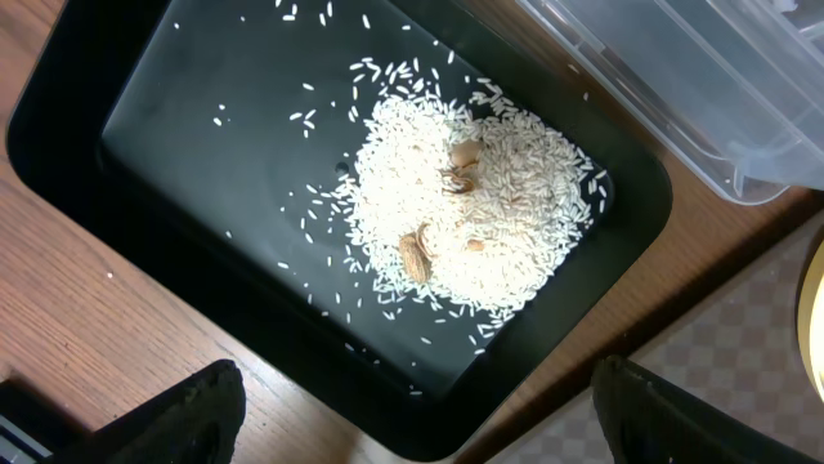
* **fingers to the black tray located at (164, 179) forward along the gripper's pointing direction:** 16 centimeters.
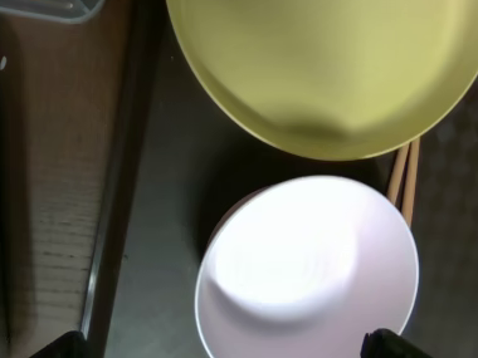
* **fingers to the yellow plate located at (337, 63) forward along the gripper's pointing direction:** 17 centimeters.
